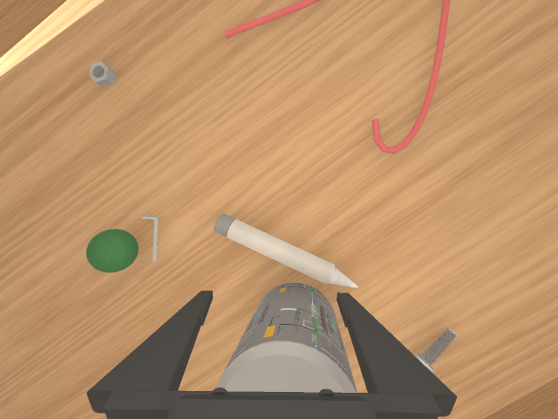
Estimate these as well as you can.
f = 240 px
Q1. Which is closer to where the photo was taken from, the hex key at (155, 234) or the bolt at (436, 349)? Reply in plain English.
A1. The bolt is closer to the camera.

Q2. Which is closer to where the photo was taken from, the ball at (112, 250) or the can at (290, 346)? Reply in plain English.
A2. The can is closer to the camera.

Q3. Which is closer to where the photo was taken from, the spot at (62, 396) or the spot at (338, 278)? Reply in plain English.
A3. The spot at (338, 278) is closer to the camera.

